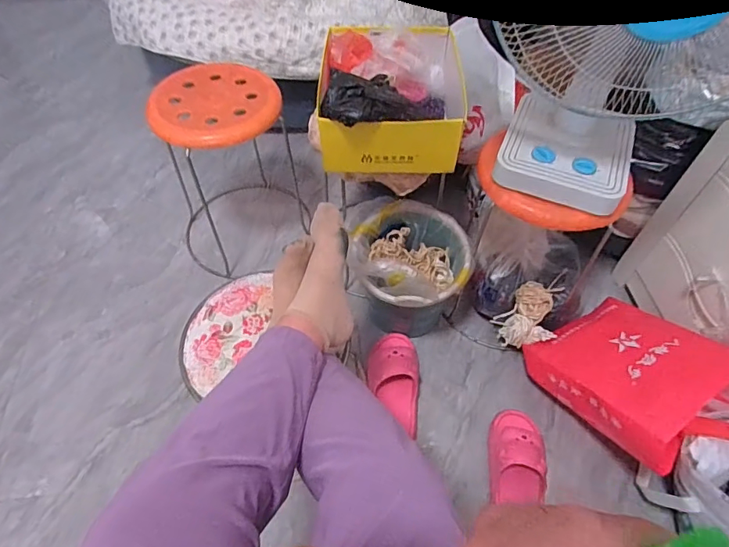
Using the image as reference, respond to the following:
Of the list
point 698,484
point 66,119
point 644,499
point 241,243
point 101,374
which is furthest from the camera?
point 66,119

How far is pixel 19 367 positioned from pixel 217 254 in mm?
533

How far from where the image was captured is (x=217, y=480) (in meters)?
0.390

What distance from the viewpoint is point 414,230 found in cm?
106.8

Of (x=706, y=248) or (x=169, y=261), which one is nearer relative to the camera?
(x=706, y=248)

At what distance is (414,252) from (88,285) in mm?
865

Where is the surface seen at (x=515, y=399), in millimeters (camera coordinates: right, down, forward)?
(349, 293, 1075)

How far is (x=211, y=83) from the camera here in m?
1.080

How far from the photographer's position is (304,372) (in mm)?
566

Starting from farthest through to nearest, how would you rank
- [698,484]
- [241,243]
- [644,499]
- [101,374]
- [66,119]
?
[66,119], [241,243], [101,374], [644,499], [698,484]

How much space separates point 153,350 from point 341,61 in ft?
2.581

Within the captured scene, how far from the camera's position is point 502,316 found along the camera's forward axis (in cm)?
109.2

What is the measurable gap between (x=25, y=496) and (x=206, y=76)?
3.230ft

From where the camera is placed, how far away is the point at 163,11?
151.3 cm

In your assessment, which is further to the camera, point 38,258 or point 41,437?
point 38,258

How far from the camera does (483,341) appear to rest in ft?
3.773

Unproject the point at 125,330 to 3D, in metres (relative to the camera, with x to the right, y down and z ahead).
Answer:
(-0.593, 0.143, 1.152)

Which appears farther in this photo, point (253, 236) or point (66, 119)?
point (66, 119)

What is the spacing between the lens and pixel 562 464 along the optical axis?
3.270 feet

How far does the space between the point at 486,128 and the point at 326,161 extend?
506 millimetres

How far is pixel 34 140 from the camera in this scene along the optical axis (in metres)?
1.703

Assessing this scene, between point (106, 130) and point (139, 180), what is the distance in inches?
15.32

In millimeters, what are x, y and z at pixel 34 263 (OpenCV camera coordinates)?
(-920, -27, 1295)
